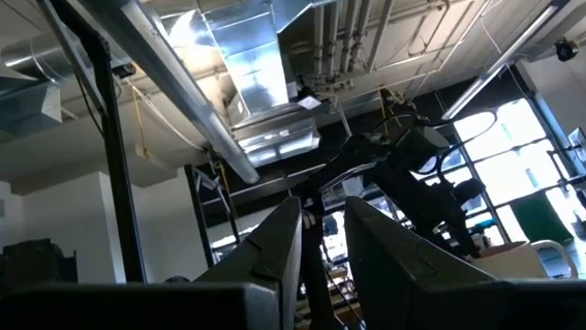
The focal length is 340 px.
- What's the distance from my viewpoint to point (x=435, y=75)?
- about 405.2 cm
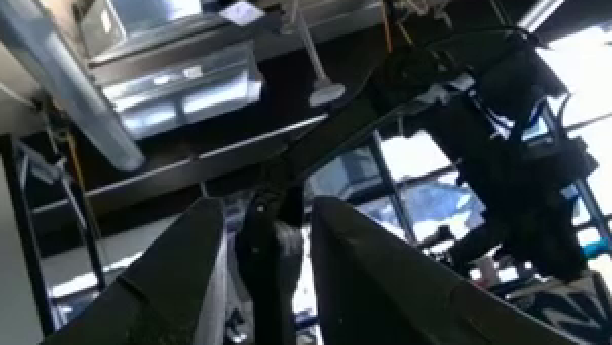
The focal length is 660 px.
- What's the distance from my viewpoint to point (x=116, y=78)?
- about 357.6 cm
